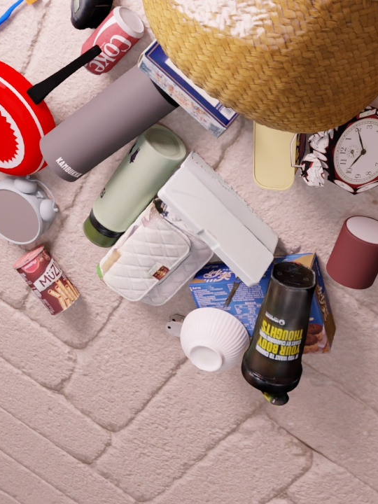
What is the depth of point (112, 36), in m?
0.896
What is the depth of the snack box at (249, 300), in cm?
106.4
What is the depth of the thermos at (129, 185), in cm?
103.7
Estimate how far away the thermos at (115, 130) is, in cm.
93.3
